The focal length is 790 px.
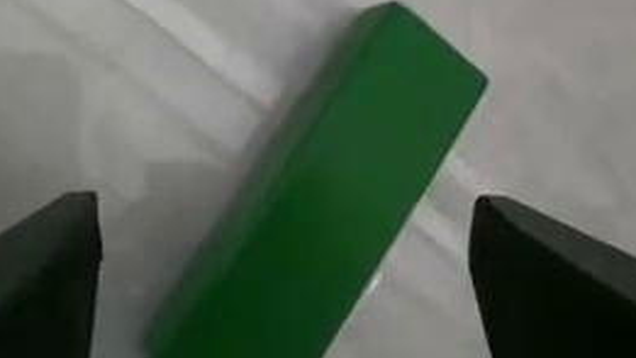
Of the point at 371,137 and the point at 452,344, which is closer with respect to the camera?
the point at 371,137

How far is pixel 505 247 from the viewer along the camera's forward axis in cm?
10.9

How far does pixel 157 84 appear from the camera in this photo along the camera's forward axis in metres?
0.14

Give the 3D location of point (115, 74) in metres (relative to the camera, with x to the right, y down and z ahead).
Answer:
(-0.035, -0.018, 0.134)

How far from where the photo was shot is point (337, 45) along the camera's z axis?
14.9cm

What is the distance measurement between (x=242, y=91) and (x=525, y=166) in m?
0.06

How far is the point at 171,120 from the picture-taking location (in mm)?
138

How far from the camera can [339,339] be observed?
0.499 ft

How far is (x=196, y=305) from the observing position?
130mm

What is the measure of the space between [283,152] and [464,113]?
0.110ft

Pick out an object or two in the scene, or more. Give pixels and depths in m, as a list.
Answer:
- green bar [320,254]: 0.137 m

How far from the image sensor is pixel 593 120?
0.17m

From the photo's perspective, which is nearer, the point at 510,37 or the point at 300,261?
the point at 300,261

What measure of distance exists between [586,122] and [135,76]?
9.3 cm

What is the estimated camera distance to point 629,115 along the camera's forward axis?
174 millimetres

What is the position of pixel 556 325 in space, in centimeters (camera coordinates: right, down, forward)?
(2.7, 1.7, 9.9)
